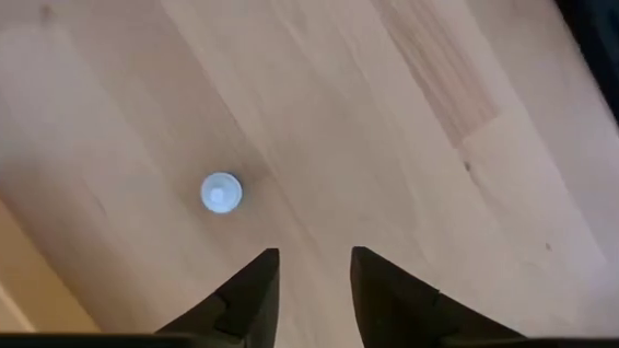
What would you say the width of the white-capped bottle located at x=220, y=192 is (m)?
Roughly 0.018 metres.
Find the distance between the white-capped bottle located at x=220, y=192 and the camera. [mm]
I'd say 150 millimetres.
